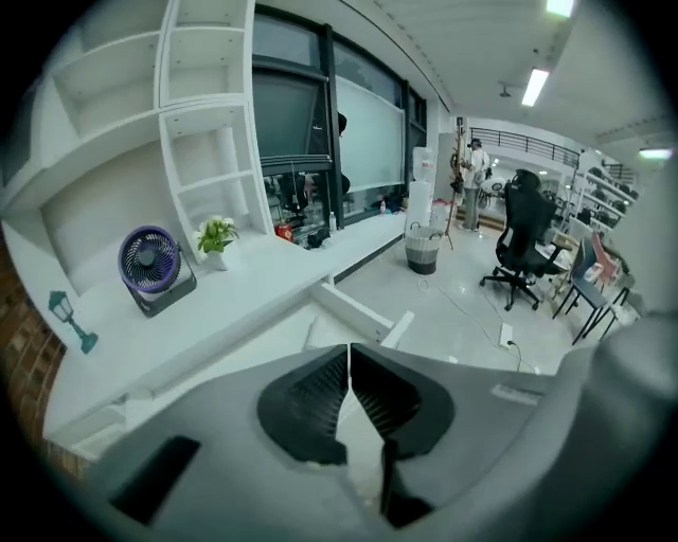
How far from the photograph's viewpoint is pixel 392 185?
2272 millimetres

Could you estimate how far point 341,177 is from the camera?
1458mm

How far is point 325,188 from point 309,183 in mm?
185

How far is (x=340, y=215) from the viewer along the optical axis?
1.569 meters

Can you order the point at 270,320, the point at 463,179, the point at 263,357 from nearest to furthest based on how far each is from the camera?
the point at 263,357 → the point at 270,320 → the point at 463,179

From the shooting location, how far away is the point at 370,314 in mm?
319

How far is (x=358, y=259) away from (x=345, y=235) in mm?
293

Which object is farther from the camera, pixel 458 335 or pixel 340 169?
pixel 340 169

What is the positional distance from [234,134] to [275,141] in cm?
64.6

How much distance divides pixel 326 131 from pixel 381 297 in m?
1.534

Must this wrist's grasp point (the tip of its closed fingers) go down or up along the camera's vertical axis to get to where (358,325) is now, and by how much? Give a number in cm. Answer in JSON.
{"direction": "down", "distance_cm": 7.6}

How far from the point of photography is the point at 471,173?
1.965m

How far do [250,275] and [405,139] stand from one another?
113.65 inches

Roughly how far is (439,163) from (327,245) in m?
2.971

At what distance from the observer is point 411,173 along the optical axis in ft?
7.613

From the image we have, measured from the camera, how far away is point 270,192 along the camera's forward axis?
1115mm

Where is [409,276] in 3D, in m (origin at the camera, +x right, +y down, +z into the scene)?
(0.674, 0.074, 1.549)

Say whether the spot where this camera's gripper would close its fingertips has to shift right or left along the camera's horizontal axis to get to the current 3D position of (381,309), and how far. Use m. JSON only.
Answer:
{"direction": "right", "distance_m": 0.302}

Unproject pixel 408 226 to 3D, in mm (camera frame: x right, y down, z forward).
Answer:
(971, -646, 2233)

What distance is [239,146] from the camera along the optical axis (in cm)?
45.5

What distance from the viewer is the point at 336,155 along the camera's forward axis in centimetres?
126.3

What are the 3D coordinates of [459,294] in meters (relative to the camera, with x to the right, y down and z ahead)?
(1.069, 0.233, 1.276)

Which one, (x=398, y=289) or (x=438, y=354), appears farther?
(x=398, y=289)

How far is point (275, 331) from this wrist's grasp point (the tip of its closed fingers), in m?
0.336

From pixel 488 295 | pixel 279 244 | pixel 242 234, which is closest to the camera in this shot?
pixel 279 244

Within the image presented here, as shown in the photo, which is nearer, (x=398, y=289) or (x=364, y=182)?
(x=398, y=289)

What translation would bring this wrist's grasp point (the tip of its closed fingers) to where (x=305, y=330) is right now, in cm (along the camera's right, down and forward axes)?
(-10.0, 10.0, 27.0)
